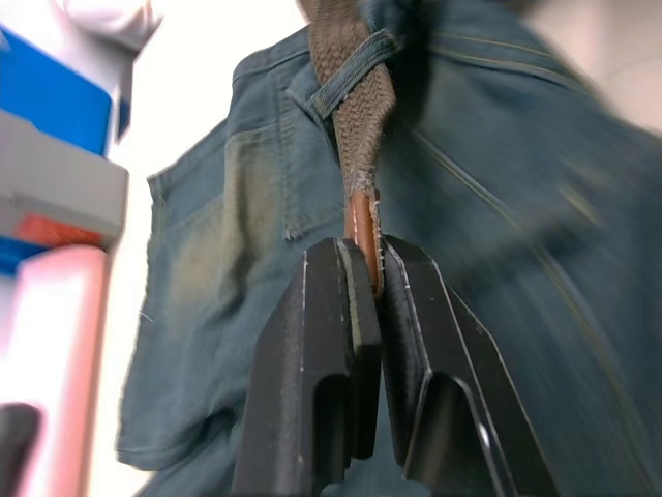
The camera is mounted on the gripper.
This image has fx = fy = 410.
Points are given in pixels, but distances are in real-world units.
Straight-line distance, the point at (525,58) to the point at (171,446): 0.287 metres.
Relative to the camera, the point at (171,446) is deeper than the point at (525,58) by 0.083 metres.
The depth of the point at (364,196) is 0.096 metres.
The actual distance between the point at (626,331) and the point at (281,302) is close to 0.107 metres.
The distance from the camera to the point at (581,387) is 0.121 metres.
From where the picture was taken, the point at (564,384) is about 0.124 metres away.
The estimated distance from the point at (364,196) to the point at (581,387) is 0.090 metres.
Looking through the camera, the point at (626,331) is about 0.117 metres away.
